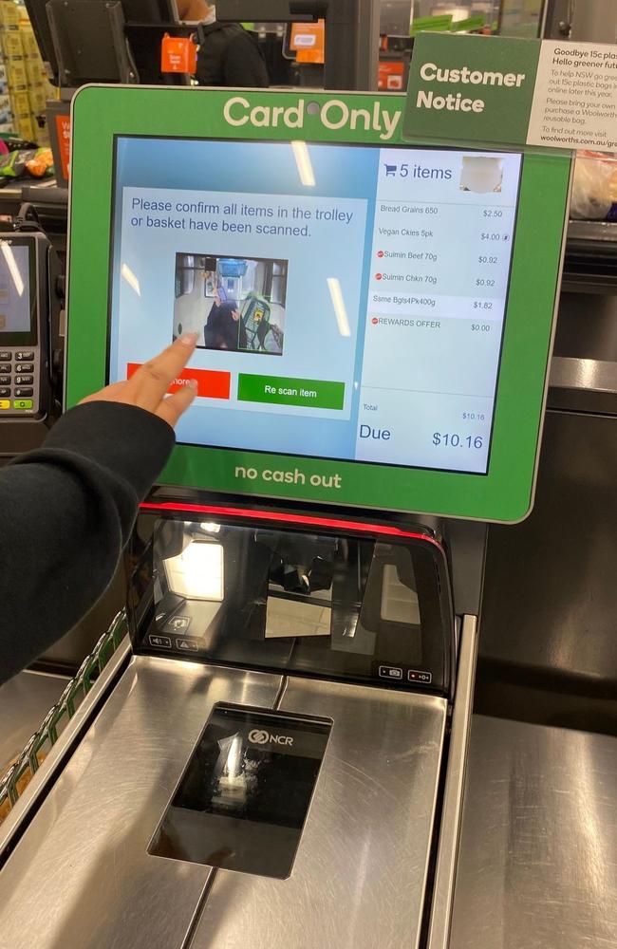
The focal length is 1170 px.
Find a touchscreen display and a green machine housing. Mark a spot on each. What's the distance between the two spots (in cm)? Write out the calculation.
Touchscreen display: pixel (320, 293), depth: about 94.2 cm
Green machine housing: pixel (320, 128), depth: about 92.5 cm
Gap in the image plane: about 12.8 cm
Depth gap = 94.2 - 92.5 = 1.7 cm
Distance = sqrt(gap in the image plane^2 + depth gap^2) = sqrt(12.8^2 + 1.7^2) = 12.9 cm
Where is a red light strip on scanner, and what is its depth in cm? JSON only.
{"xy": [290, 521], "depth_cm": 97.5}
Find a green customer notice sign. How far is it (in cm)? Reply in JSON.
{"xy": [471, 88], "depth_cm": 89.4}
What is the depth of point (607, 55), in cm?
87.6
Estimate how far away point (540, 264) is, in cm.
90.4
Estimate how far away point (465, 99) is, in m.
0.89
